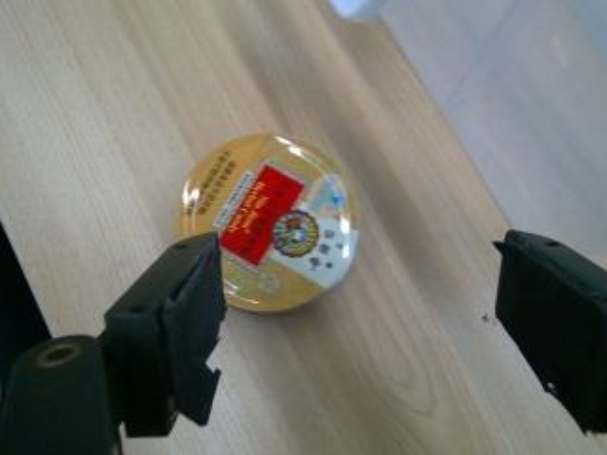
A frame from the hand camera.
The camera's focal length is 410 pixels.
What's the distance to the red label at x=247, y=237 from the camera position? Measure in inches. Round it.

~6 inches

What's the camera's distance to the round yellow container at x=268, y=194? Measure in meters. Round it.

~0.16 meters

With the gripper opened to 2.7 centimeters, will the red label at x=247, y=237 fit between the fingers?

yes

